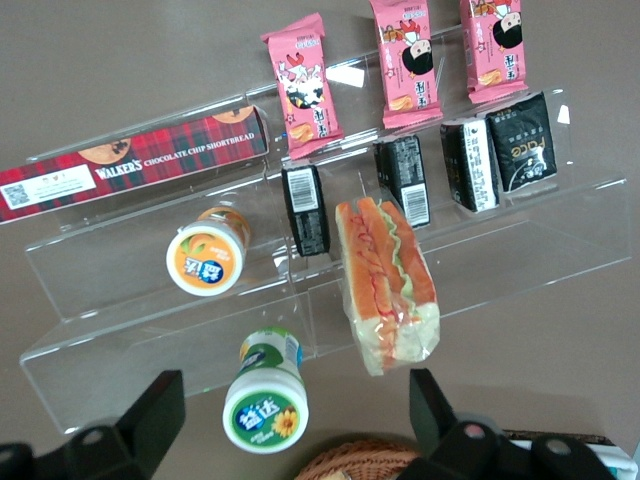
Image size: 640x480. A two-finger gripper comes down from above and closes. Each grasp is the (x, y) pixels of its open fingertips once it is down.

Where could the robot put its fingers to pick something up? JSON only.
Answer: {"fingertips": [[214, 386], [320, 393]]}

